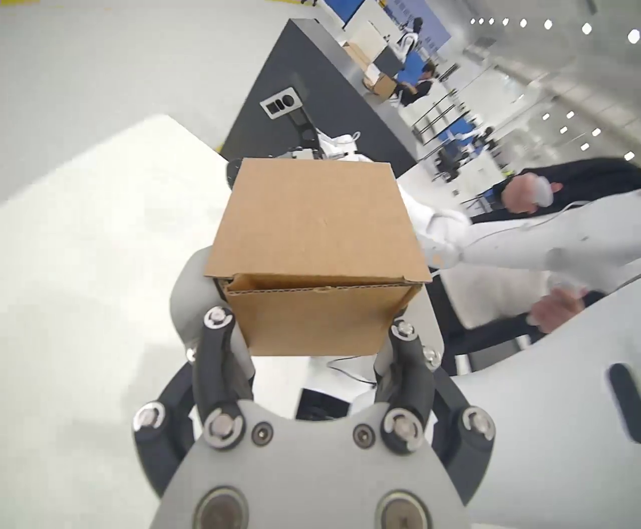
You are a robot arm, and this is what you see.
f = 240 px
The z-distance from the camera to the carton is 3.7 inches.
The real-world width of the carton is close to 3.3 inches.
